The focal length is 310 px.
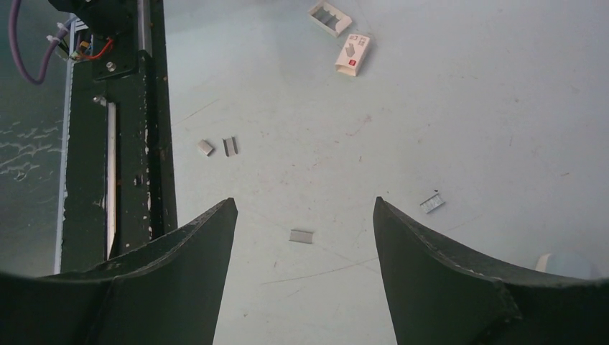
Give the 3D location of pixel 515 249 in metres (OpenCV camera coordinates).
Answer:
(0.229, 0.084, 0.336)

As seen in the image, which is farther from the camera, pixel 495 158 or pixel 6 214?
pixel 6 214

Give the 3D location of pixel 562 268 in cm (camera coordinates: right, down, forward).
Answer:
(25.9, 9.7, 31.0)

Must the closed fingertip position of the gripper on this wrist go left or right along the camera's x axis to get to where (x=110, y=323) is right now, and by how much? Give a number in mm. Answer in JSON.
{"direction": "left", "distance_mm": 34}

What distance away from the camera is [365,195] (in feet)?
1.225

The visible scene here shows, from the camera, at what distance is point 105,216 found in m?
0.398

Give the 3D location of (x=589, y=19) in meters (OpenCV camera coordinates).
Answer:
(0.379, -0.205, 0.412)

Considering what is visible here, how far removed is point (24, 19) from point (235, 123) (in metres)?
0.441

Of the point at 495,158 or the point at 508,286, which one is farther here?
the point at 495,158

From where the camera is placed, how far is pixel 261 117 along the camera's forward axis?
1.388 feet

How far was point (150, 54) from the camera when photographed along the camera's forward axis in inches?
19.30

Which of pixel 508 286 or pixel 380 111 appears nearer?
pixel 508 286

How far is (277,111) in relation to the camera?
0.423m

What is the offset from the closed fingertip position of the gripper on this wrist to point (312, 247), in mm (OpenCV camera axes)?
(7, 70, 212)

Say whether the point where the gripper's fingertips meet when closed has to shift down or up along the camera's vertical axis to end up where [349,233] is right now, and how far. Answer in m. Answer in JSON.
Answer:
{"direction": "down", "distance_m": 0.054}

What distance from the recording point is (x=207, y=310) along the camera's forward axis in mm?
107

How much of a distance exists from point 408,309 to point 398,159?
29.9 cm

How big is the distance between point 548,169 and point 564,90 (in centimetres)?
11.2

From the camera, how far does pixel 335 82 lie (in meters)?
0.427

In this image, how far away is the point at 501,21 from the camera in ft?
1.404

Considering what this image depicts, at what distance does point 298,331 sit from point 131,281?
0.314m

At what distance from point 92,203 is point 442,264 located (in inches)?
18.04

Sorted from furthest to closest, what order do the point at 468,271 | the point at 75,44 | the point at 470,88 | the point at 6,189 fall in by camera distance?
the point at 75,44 > the point at 6,189 > the point at 470,88 > the point at 468,271

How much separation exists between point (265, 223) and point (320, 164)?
3.94 inches

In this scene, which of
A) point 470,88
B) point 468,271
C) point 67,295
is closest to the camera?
point 67,295

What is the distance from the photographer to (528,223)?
13.48 inches

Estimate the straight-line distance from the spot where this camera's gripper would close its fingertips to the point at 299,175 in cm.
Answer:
24.2
